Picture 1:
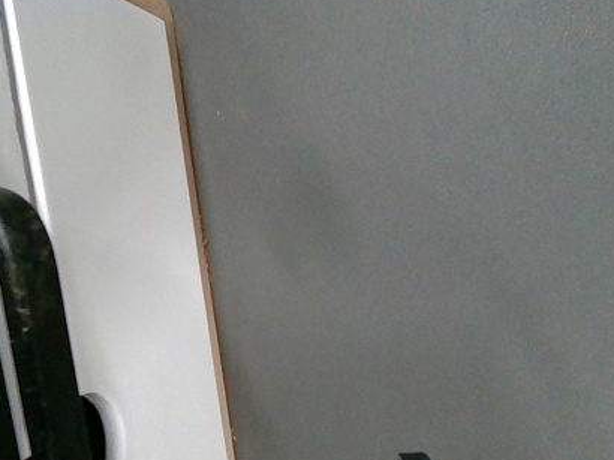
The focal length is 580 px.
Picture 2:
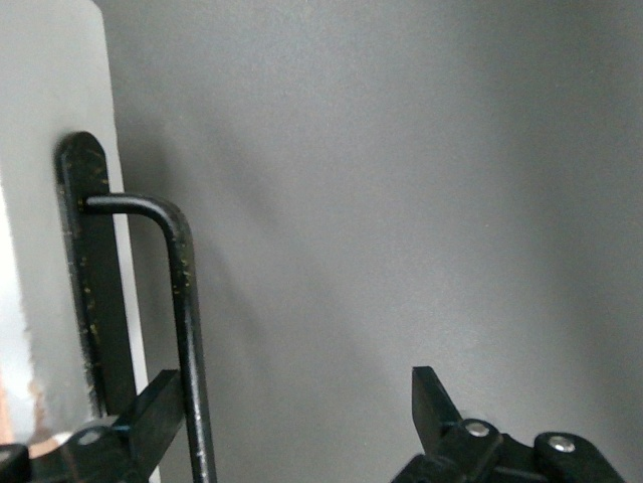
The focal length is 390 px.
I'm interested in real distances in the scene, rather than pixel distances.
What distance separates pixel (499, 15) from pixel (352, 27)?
100 mm
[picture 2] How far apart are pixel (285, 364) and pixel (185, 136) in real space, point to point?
roughly 181 mm
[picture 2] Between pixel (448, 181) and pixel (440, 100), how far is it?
Somewhere around 56 mm.
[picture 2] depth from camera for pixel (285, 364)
300 mm from the camera.
